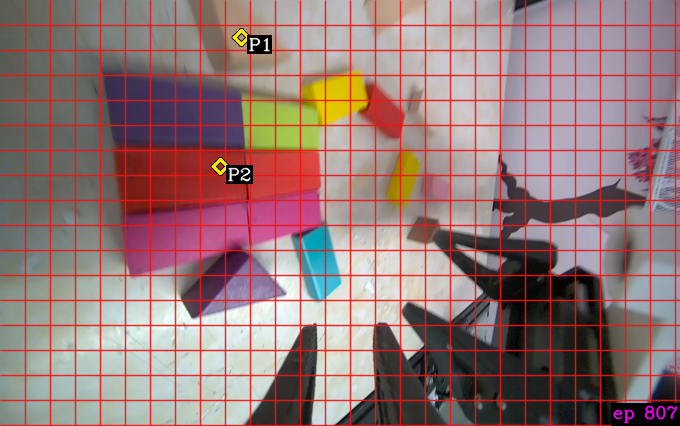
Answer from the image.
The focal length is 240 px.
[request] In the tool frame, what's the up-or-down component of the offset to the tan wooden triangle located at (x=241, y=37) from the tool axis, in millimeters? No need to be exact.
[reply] Up by 106 mm.
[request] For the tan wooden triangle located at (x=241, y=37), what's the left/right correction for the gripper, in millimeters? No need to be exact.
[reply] Left by 54 mm.
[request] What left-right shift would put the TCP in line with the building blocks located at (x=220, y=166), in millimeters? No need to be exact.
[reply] Left by 72 mm.
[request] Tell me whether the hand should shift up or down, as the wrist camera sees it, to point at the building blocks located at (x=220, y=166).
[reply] Up.
